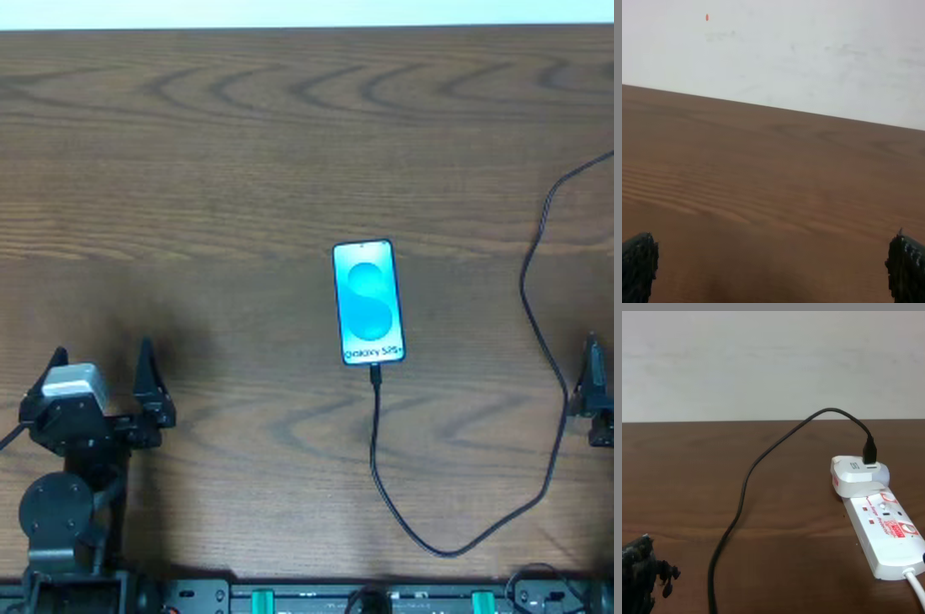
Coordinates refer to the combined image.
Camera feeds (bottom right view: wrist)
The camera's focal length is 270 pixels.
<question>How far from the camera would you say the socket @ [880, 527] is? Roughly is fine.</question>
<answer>~31 cm</answer>
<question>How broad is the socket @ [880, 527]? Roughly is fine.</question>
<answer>~7 cm</answer>
